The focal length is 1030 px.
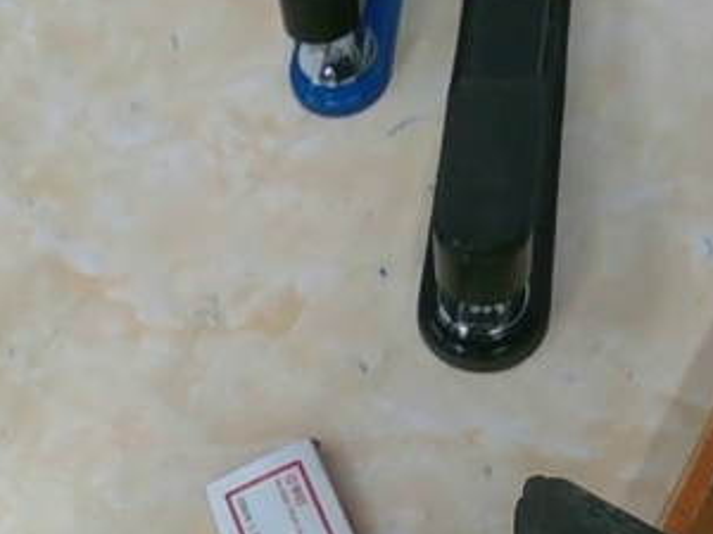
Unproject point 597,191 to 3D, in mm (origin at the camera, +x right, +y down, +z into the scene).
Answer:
(79, -24, 356)

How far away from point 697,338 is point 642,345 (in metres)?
0.02

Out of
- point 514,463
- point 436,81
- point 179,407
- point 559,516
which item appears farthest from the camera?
point 436,81

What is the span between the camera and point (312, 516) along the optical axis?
1.027 feet

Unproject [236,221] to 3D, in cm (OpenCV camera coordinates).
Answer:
(-4.4, -1.6, 37.1)

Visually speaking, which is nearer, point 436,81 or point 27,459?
point 27,459

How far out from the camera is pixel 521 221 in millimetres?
287

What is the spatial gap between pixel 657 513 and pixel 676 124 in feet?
0.43

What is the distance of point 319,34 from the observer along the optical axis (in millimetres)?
349

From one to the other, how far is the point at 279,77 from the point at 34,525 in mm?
187

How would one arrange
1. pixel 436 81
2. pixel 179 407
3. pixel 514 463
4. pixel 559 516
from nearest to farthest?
pixel 559 516 → pixel 514 463 → pixel 179 407 → pixel 436 81

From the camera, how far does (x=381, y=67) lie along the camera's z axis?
38.0 cm

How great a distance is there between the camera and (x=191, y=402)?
1.134 ft

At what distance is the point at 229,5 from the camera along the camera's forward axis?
1.351 ft

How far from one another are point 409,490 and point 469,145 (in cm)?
10.7

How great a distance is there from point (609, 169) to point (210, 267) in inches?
5.51

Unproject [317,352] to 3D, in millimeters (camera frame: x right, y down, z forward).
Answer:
(-14, 29, 346)

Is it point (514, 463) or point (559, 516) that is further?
point (514, 463)

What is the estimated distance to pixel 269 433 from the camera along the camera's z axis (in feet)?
1.11

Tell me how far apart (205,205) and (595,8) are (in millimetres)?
156

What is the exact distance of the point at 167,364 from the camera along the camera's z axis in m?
0.35

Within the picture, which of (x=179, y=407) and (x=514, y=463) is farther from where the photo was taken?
(x=179, y=407)

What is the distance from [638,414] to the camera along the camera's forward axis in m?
0.32
